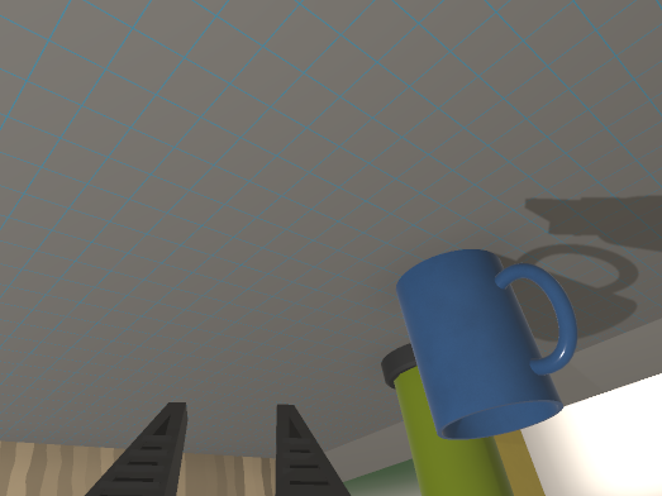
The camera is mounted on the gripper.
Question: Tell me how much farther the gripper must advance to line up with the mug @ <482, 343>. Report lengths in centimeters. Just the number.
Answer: 14.7

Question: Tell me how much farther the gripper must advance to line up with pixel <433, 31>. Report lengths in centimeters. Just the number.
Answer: 14.1

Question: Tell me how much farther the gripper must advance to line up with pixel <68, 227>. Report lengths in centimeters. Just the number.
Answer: 15.7

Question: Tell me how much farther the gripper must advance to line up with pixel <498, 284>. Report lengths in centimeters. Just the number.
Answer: 18.8

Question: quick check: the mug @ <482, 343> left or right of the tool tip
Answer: right

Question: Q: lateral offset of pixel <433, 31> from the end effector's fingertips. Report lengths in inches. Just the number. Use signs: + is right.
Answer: 2.9

